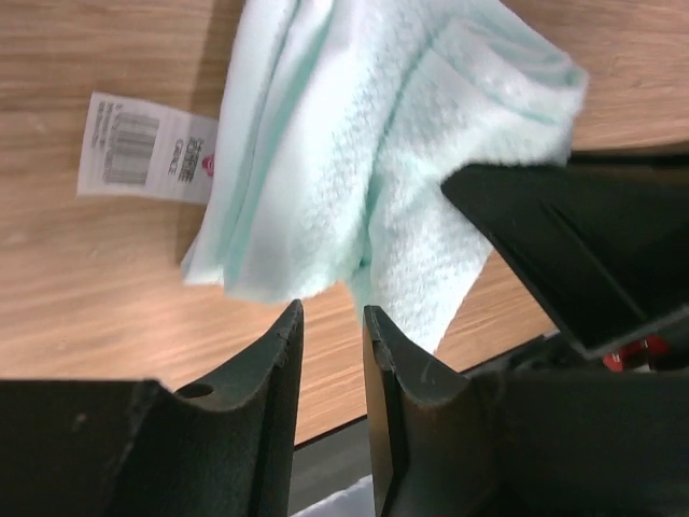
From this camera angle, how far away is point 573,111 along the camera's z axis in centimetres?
13.6

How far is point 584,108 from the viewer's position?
0.745 feet

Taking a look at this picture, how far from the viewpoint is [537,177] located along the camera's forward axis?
0.462 ft

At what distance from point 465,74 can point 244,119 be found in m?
0.069

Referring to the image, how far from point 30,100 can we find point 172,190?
4.4cm

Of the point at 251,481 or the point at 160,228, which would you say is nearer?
the point at 251,481

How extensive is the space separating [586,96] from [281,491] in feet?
0.777

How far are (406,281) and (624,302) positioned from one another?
2.85 inches

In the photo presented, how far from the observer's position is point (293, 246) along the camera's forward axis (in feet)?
0.483

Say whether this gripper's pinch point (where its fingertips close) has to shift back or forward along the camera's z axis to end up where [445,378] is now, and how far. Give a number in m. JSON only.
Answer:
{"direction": "back", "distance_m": 0.068}

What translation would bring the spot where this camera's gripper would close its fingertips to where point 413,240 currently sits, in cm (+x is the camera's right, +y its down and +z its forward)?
(2.9, -2.6, 0.8)

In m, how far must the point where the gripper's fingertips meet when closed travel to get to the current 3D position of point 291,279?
0.020

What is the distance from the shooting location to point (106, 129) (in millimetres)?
120

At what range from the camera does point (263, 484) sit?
6.8 cm

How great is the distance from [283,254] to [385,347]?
0.060 m

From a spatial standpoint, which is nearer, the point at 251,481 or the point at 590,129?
the point at 251,481

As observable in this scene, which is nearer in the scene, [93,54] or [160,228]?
[93,54]

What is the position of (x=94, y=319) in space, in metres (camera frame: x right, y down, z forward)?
(-0.093, 0.022, 0.156)

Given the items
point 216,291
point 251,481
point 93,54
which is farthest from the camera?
point 216,291

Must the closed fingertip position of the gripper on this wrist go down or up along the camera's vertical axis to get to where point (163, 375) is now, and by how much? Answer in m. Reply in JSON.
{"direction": "down", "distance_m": 0.034}

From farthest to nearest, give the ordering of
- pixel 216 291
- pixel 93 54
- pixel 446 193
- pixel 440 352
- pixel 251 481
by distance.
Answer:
pixel 440 352 → pixel 216 291 → pixel 446 193 → pixel 93 54 → pixel 251 481

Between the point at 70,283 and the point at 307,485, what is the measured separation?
10.68 inches

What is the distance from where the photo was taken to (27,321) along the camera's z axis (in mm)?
143

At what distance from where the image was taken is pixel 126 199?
0.445 ft

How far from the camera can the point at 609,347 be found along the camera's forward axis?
13.9 cm

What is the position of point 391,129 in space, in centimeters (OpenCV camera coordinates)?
(1.5, -4.4, 14.2)

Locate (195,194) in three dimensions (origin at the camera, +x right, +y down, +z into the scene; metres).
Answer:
(-0.052, -0.023, 0.146)
